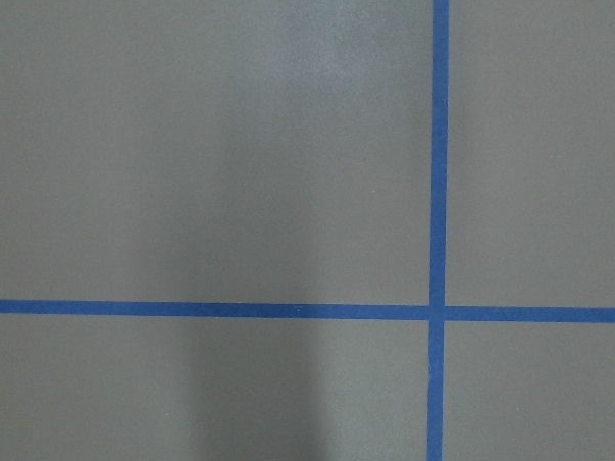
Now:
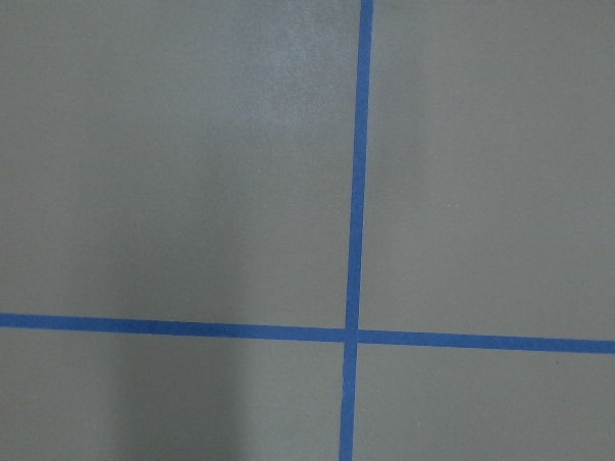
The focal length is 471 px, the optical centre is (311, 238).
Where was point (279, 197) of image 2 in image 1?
[349, 161]
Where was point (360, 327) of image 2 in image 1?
[447, 304]
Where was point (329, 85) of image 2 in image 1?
[401, 25]
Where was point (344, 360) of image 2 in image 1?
[429, 340]
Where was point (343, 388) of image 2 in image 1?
[429, 370]
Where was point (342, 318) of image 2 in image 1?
[425, 294]
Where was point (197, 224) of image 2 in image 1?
[260, 197]
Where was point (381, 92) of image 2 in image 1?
[464, 28]
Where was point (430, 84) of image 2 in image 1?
[523, 13]
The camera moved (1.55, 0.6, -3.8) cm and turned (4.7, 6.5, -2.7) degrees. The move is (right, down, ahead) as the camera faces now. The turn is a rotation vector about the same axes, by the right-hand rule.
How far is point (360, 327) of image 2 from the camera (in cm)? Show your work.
Match in image 1: (447, 304)
Lens distortion: small
With the camera's turn undone = (447, 304) rotated by (-4.7, -6.5, 2.7) degrees = (388, 347)
Parallax in x = 388 - 360 = 28 px
Pixels from centre = 388 - 311 = 77 px
Depth = (focal length × move right - pixels from centre × move ahead) / parallax = (471 × 1.55 - 77 × (-3.8)) / 28 = (730.05 - (-292.6)) / 28 = 1022.65 / 28 = 36.5 cm
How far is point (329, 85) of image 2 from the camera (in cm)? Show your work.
Match in image 1: (401, 25)
Lens distortion: small
With the camera's turn undone = (401, 25) rotated by (-4.7, -6.5, 2.7) degrees = (353, 76)
Parallax in x = 353 - 329 = 24 px
Pixels from centre = 353 - 311 = 42 px
Depth = (focal length × move right - pixels from centre × move ahead) / parallax = (471 × 1.55 - 42 × (-3.8)) / 24 = (730.05 - (-159.6)) / 24 = 889.65 / 24 = 37.1 cm
